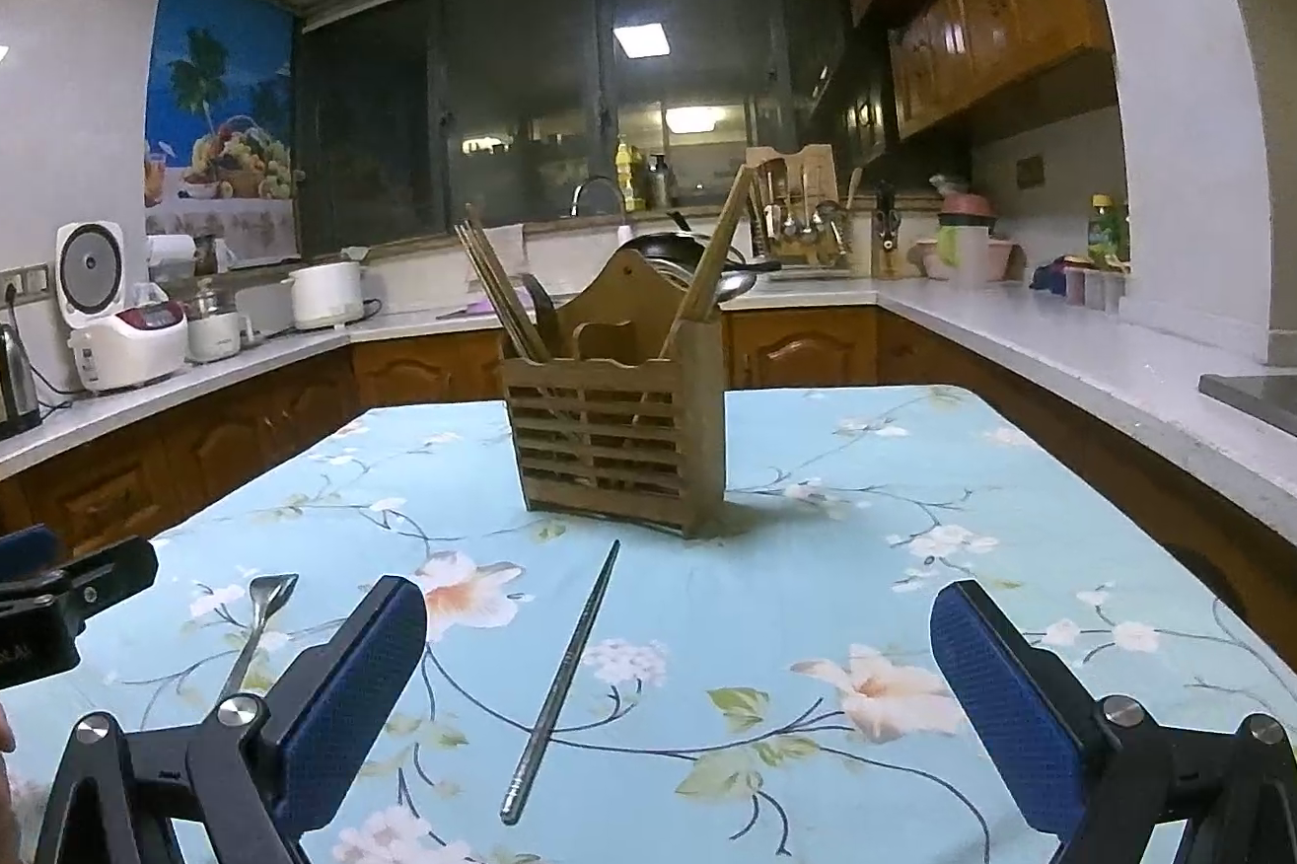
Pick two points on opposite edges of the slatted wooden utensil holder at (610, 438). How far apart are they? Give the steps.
True size ≈ 18.8 cm
Edge pixels: (611, 517), (614, 258)
Size in pixels = √((614 - 611)² + (517 - 258)²) = 259 px
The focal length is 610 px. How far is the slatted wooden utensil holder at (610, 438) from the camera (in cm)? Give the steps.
Depth = focal length · true size / size in pixels = 610 · 18.8 / 259 = 44.3 cm
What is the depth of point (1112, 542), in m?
0.302
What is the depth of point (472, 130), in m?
2.057
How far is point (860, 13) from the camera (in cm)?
162.5
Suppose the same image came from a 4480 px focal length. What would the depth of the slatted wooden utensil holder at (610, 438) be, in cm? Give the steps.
Depth = focal length · true size / size in pixels = 4480 · 18.8 / 259 = 325.2 cm
